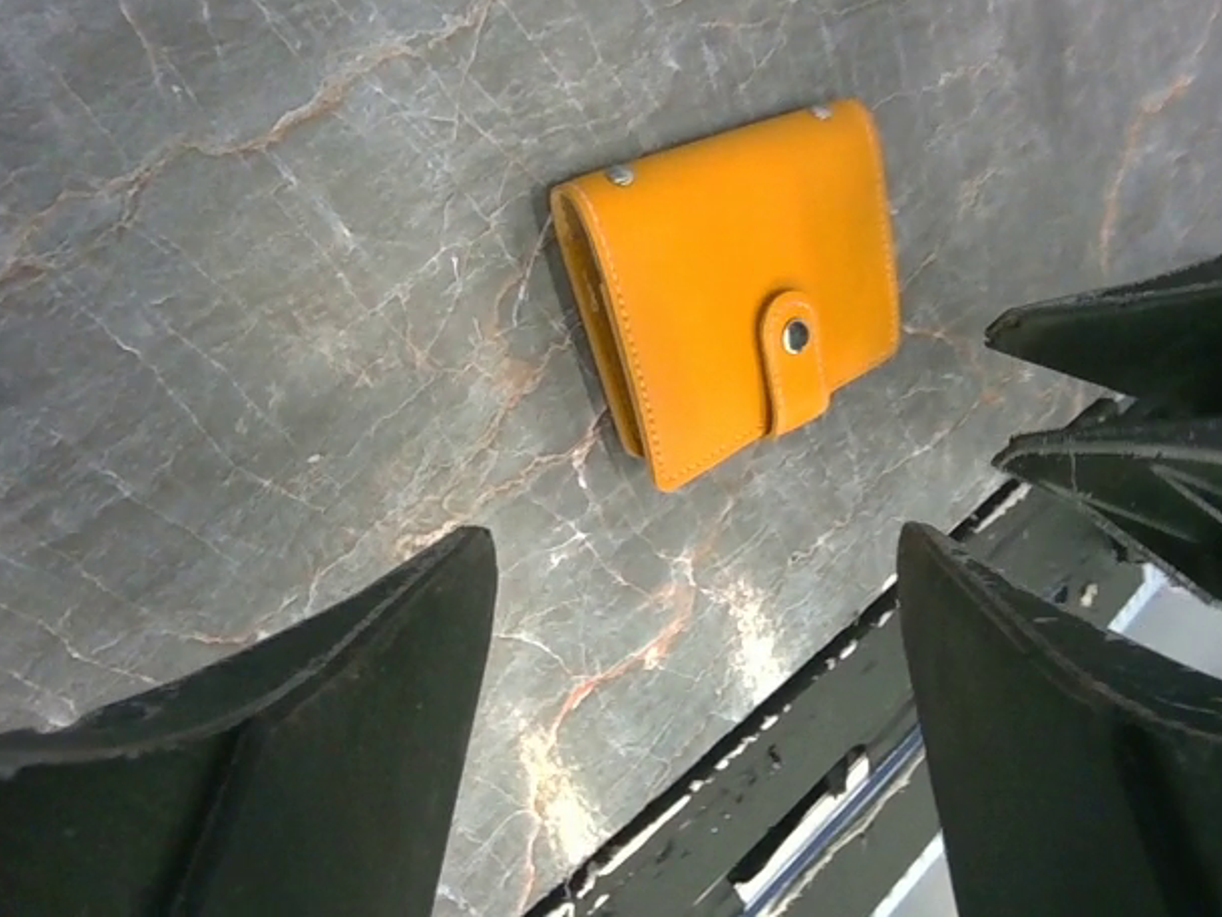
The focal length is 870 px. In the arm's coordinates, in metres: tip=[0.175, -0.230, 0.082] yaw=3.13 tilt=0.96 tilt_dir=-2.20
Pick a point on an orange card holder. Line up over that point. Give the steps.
Orange card holder: pixel (722, 234)
Going straight down, the gripper lands at: (490, 479)
Error right in the image ≈ 0.057 m
Error up in the image ≈ 0.059 m
Image right, in the arm's axes = (cos(yaw), sin(yaw)) = (cos(3.13), sin(3.13)) = (-1.000, 0.012)
Image up, in the arm's axes = (-sin(yaw), cos(yaw)) = (-0.012, -1.000)
Move = error right × image right + error up × image up = 0.057 × (-1.000, 0.012) + 0.059 × (-0.012, -1.000) = (-0.058, -0.058) m
New position = tip + move = (0.175, -0.230) + (-0.058, -0.058) = (0.117, -0.288) m
Length of the move = √((-0.058)² + (-0.058)²) = 0.082 m
Already lined up (within 0.02 m)? 0.082 ≥ 0.02, so no
